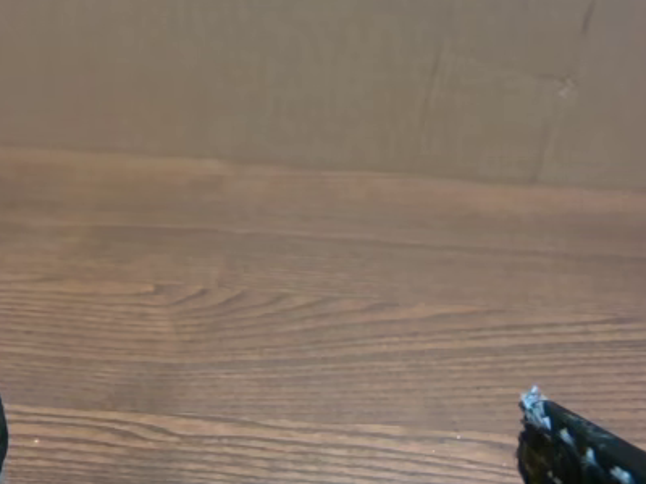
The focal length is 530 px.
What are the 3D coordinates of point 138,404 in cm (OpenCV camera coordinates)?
(-10.9, 9.6, 30.0)

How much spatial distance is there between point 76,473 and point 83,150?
0.445 m

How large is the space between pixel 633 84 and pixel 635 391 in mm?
394

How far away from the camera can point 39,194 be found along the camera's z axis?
50.2 centimetres

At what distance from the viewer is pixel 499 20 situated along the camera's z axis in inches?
22.38

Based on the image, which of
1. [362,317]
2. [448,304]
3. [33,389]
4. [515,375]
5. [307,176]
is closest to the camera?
[33,389]

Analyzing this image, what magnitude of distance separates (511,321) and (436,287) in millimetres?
61

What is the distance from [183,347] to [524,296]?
0.278 metres

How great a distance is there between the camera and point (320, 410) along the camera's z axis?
1.036 ft

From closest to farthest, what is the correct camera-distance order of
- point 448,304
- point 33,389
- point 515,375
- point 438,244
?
1. point 33,389
2. point 515,375
3. point 448,304
4. point 438,244

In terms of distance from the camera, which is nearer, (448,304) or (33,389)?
(33,389)

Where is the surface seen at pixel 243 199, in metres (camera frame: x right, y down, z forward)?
(-0.084, -0.045, 0.541)

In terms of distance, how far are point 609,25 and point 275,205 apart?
40.2 centimetres

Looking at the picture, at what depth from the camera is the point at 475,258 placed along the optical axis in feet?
1.607

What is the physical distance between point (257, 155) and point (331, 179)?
0.316 feet

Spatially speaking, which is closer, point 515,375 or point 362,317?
point 515,375

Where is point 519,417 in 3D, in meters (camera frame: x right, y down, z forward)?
(0.119, 0.107, 0.333)

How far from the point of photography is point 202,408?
30.5 centimetres

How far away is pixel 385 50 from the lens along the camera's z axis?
0.575 m

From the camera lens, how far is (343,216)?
530 mm

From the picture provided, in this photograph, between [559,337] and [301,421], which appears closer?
[301,421]

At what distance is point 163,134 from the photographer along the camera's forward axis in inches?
23.84

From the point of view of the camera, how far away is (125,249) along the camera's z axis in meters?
0.436
